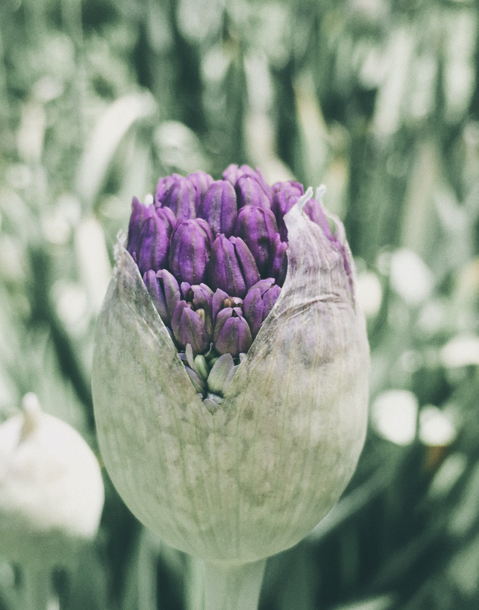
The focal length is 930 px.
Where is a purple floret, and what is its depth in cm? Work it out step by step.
Pixel: (216, 256)
Endpoints: (189, 373), (243, 165)
Span in pixels = √((243 - 189)² + (373 - 165)²) = 215 px
Physical span ≈ 2.8 cm
Distance = focal length · physical span / span in pixels = 930 · 2.8 / 215 = 12.1 cm
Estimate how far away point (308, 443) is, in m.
0.118
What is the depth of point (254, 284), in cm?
12.1
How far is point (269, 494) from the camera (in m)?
0.119
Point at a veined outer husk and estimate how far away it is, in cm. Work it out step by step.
Pixel: (258, 414)
Endpoints: (145, 524), (352, 263)
Span in pixels = √((352 - 145)² + (524 - 263)²) = 333 px
Physical span ≈ 4.3 cm
Distance = focal length · physical span / span in pixels = 930 · 4.3 / 333 = 12.0 cm
